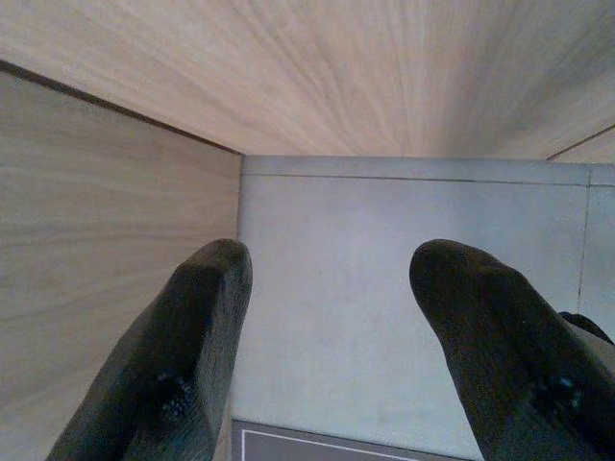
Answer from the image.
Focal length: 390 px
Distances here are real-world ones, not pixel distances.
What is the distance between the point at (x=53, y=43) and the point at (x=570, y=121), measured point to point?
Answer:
43.3 centimetres
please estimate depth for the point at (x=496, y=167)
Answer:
63.0 centimetres
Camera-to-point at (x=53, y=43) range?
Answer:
24.9 centimetres
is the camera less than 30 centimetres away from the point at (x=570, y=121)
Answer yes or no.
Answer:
no
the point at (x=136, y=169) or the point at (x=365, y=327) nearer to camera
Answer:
the point at (x=136, y=169)
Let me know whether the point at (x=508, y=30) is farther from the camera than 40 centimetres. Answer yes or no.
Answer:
no
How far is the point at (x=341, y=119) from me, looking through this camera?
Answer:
41.7 centimetres
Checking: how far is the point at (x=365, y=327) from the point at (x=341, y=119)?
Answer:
41.9 centimetres
